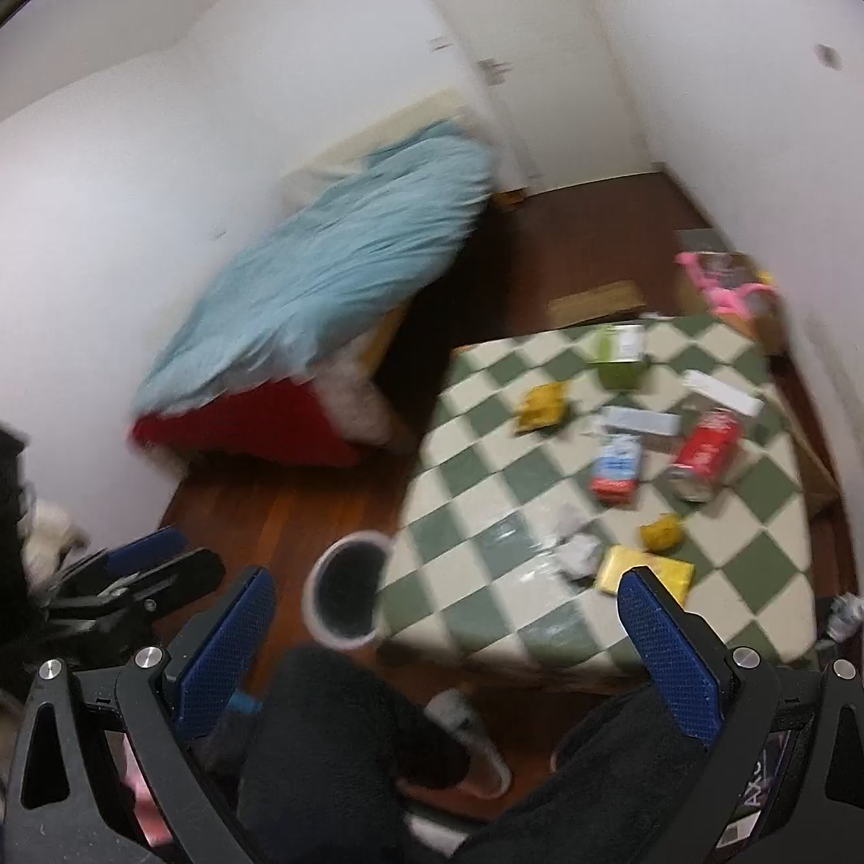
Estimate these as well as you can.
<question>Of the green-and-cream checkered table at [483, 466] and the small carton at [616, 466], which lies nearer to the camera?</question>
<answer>The small carton is closer to the camera.</answer>
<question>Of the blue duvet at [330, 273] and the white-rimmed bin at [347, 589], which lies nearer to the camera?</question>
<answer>The white-rimmed bin is closer to the camera.</answer>
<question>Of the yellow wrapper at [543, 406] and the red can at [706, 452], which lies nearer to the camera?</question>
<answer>The red can is closer to the camera.</answer>
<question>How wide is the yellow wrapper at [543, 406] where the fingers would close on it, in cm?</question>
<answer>I'd estimate 7 centimetres.</answer>
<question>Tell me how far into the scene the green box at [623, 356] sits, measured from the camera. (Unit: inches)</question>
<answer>Its depth is about 21 inches.</answer>
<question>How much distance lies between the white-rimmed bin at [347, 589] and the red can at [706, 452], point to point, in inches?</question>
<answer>About 30 inches apart.</answer>
